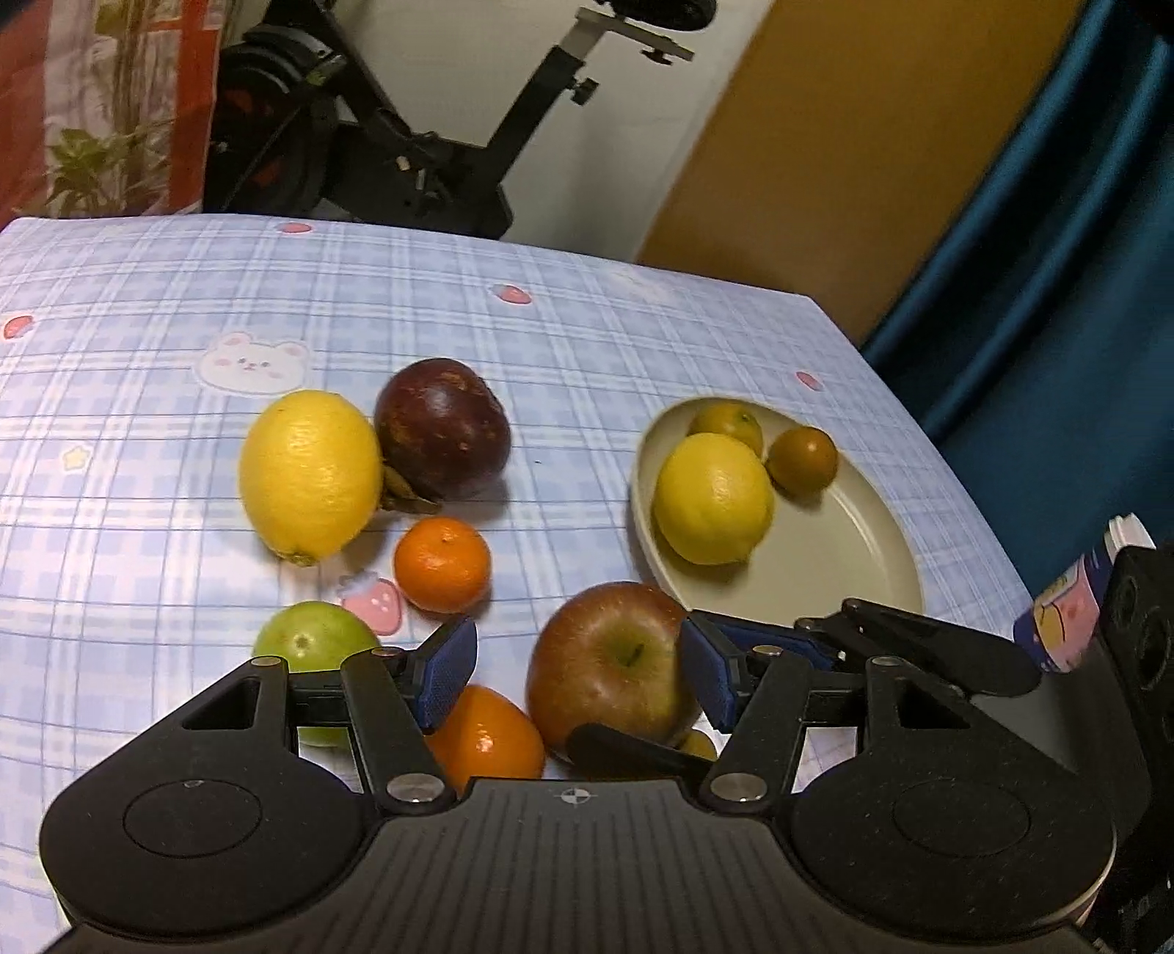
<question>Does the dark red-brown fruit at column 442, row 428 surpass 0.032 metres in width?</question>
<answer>yes</answer>
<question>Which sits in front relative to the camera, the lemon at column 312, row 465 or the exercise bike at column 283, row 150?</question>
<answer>the lemon</answer>
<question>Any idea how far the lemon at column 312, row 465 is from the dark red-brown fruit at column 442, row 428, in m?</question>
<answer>approx. 0.051 metres</answer>
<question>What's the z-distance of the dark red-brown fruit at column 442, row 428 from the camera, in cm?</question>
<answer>approx. 19.4 centimetres</answer>
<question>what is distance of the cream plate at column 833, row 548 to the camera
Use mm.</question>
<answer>approx. 299 millimetres</answer>
